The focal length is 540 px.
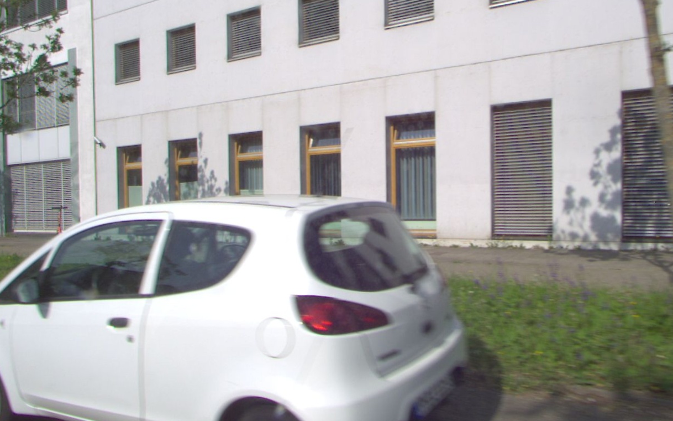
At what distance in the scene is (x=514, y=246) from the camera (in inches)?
468

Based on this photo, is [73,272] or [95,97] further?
[95,97]

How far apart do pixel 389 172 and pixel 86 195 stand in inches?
497

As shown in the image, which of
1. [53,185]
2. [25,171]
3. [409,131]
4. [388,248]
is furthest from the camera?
[53,185]

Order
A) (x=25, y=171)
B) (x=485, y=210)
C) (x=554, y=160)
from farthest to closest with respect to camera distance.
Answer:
(x=25, y=171) > (x=485, y=210) > (x=554, y=160)

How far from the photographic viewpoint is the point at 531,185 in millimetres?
12241

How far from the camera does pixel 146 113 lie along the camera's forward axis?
18733mm

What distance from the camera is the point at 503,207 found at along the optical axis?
12.2 metres

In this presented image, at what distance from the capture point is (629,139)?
35.4 feet

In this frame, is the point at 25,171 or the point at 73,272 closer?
the point at 73,272

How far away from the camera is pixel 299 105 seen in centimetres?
1518

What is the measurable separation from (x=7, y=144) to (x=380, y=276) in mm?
25472

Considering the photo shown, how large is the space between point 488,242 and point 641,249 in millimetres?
3104

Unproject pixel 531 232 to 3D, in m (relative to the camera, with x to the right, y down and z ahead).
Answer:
(4.35, 0.47, 11.86)

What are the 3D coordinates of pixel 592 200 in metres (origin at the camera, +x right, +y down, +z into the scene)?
(5.30, -0.20, 10.98)

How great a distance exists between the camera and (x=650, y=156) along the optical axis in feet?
34.8

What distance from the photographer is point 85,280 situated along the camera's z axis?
3516 mm

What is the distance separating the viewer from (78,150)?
20.8m

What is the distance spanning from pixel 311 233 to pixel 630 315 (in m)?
3.61

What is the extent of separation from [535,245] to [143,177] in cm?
1555

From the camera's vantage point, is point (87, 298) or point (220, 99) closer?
point (87, 298)

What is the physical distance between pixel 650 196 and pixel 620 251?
1350mm

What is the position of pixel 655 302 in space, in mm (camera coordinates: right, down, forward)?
(3205, 883, 5294)
